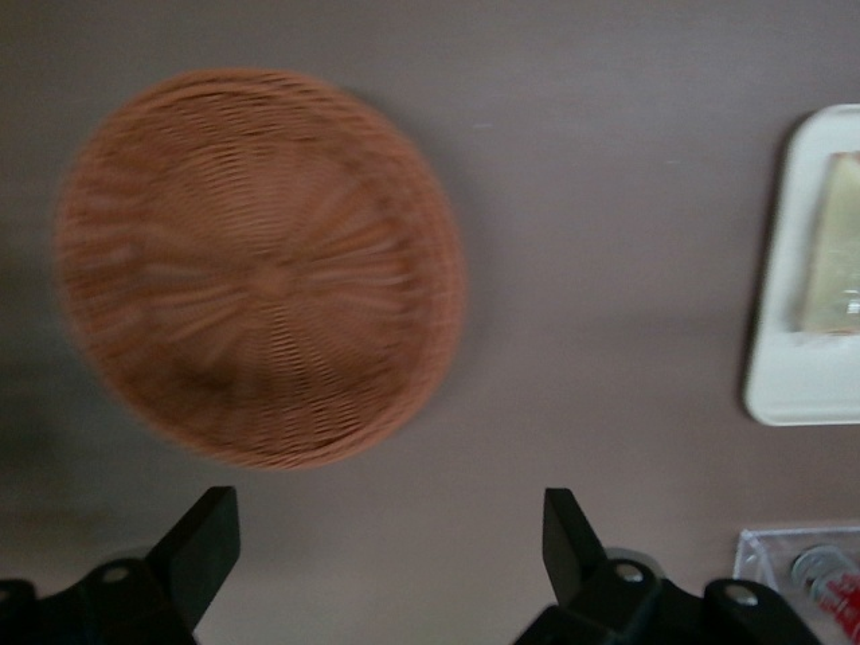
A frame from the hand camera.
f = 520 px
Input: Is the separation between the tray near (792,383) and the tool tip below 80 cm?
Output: Yes
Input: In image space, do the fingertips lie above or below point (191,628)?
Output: Above
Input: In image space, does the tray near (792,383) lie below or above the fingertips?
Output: Above
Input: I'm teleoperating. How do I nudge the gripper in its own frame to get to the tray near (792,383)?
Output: Right: 33.1 cm, down: 4.4 cm, forward: 28.9 cm
